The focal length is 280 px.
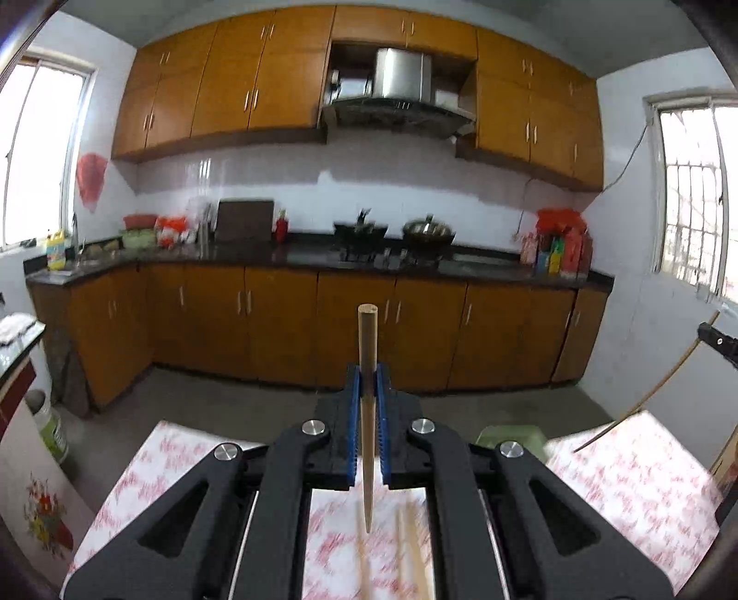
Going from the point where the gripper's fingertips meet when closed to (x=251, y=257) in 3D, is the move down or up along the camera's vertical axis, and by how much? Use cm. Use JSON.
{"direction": "up", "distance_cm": 25.7}

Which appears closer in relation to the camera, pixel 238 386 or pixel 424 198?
pixel 238 386

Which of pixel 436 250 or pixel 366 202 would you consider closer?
pixel 436 250

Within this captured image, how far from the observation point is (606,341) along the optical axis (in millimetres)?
1472

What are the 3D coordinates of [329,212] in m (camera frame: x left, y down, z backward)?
(0.261, -0.585, -1.824)

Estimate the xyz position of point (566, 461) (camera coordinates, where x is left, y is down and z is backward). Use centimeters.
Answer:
(-39.3, 32.1, -39.3)

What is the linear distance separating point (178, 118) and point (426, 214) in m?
1.811

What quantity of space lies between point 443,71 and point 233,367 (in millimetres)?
2364

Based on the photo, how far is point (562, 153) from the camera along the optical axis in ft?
4.566

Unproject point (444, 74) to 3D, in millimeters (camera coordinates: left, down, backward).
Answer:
(-536, -1579, -1473)

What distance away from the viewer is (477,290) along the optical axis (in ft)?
4.682

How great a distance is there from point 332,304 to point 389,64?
1.466 m

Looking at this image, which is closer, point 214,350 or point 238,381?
point 214,350

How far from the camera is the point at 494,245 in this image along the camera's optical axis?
6.334 ft

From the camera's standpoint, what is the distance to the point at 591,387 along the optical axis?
5.104ft

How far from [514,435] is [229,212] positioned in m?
1.986

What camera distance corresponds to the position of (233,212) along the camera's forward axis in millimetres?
1731

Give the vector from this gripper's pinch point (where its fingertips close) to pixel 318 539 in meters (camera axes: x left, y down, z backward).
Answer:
(0.065, 0.278, -0.139)

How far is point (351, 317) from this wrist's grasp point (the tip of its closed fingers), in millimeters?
1310

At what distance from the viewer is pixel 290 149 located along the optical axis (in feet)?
5.561

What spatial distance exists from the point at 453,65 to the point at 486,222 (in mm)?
1157

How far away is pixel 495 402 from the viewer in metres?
1.574

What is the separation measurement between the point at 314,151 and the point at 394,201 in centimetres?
64.8

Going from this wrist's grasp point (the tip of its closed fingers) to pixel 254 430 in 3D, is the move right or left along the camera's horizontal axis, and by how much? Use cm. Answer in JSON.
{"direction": "left", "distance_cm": 55.5}

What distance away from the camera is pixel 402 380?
1.571 metres
